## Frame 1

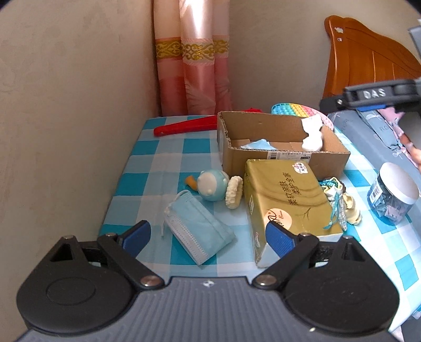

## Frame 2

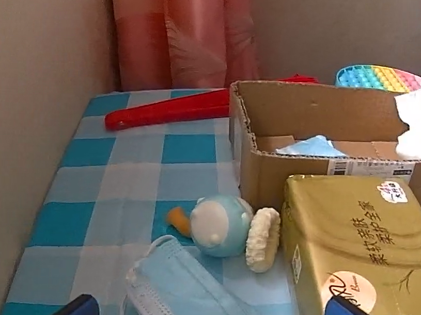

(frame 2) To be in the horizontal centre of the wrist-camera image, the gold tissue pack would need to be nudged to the left.
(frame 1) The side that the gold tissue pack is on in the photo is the right.
